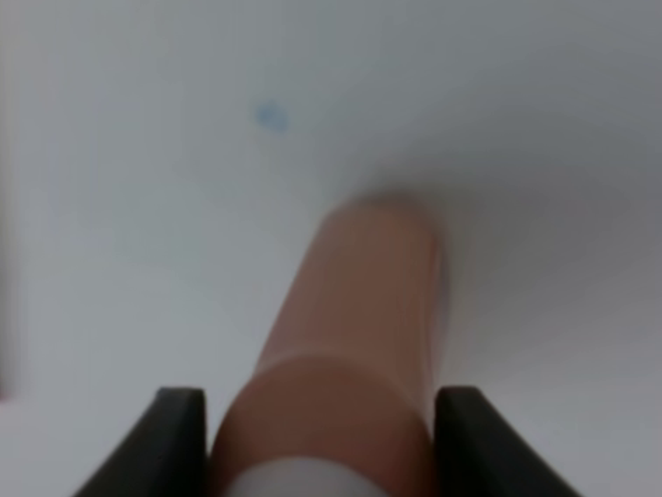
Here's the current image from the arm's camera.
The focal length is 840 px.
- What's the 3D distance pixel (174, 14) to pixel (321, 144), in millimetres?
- 45 millimetres
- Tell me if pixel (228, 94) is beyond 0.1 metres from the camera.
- Yes
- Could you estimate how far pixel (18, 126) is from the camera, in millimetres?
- 207 millimetres
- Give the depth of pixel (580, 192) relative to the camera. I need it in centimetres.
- 18.4 centimetres
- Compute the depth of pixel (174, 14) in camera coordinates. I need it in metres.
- 0.191 metres
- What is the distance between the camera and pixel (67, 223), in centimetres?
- 21.1 centimetres
